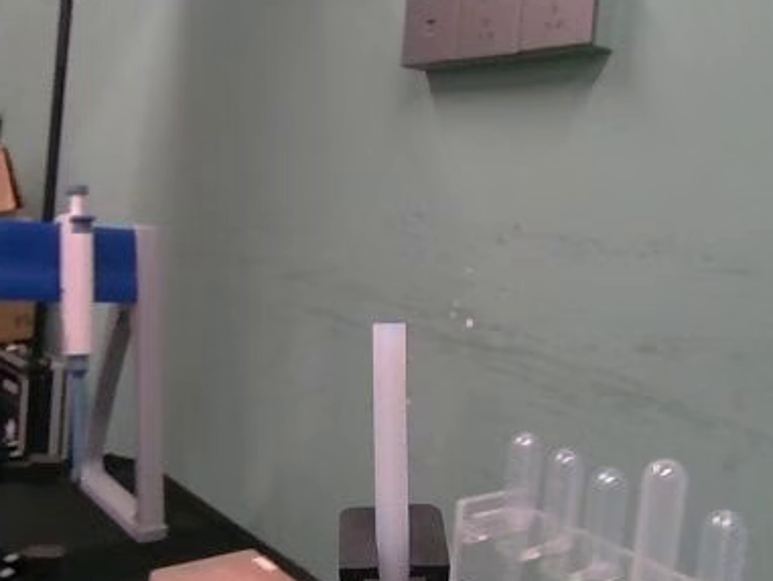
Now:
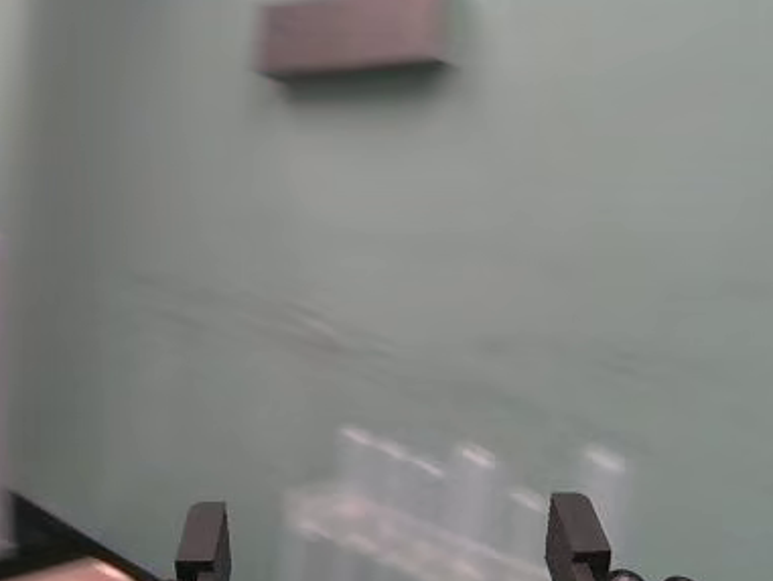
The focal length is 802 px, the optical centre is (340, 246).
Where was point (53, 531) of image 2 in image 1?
[203, 515]
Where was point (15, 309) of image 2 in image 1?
[166, 301]
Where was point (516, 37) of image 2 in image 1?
[682, 18]
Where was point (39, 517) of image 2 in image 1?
[190, 501]
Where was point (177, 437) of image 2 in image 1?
[321, 430]
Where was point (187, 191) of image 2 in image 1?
[332, 186]
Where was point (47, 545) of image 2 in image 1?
[195, 528]
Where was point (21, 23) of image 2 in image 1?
[172, 25]
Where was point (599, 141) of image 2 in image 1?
out of view
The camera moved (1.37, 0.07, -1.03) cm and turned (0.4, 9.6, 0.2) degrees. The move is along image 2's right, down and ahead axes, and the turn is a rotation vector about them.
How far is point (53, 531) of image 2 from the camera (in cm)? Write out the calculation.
Same point in image 1: (203, 515)
Lens distortion: small
Without the rotation = (203, 515) rotated by (-0.4, -9.6, -0.2) degrees = (60, 534)
Shift in x = 60 - 53 = 7 px, too small to triangulate
Depth by eye ~ 73.7 cm
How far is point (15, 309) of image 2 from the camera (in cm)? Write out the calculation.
Same point in image 1: (166, 301)
Lens distortion: small
Without the rotation = (166, 301) rotated by (-0.4, -9.6, -0.2) degrees = (19, 311)
Shift in x = 19 - 15 = 4 px, too small to triangulate
Depth by eye ~ 140.3 cm
